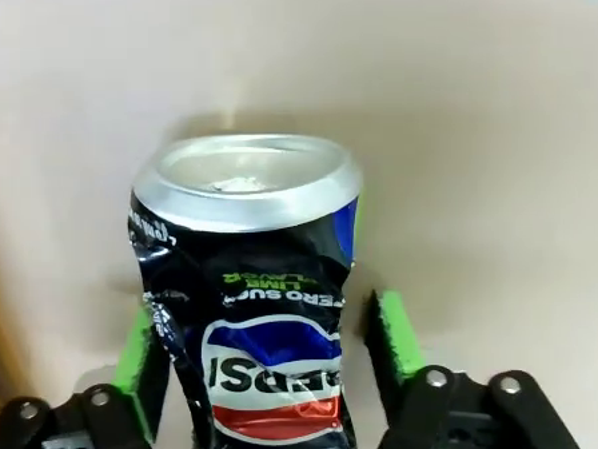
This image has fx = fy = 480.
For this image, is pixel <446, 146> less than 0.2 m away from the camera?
Yes.
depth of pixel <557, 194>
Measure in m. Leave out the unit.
0.144
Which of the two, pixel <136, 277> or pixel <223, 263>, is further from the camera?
pixel <136, 277>
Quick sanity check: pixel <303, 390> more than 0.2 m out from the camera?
No.
